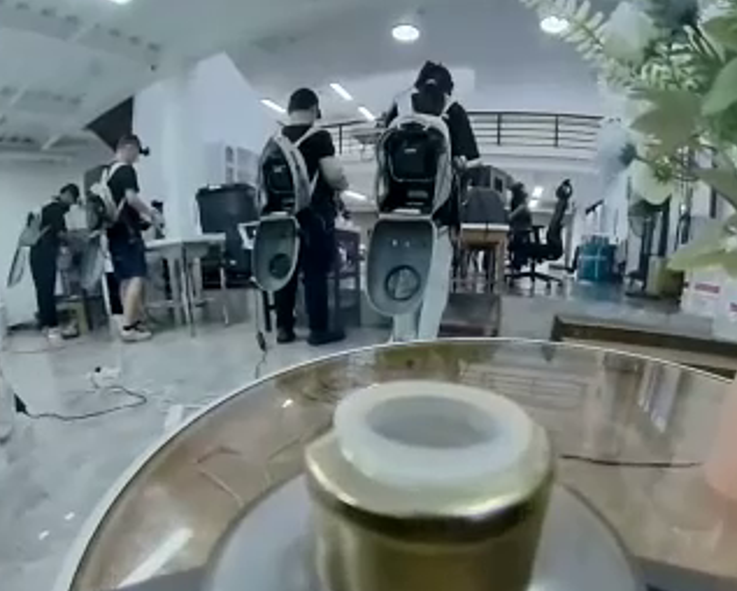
Q1. The point at (333,289) vs the point at (231,236), which is nearer the lens?
1: the point at (231,236) 2: the point at (333,289)
A1. 2

Q2. Hey, which is nearer the camera, the point at (110,212) or the point at (284,347)?
1: the point at (284,347) 2: the point at (110,212)
A2. 1

Q3. How far is the point at (347,282) from where the picture was taken?
1: 9 ft 2: 6 ft
A3. 1

Q4. Find out if the point at (354,271) is farther than 14 ft from the camera
1: Yes 2: No
A4. 2

Q5. Looking at this photo, what's the depth of the point at (142,433)?
1: 1 ft 2: 7 ft 3: 4 ft 4: 2 ft
A5. 3

Q6. From the point at (231,236), how far is the point at (333,289)? No need to be exact.
A6. 5 ft

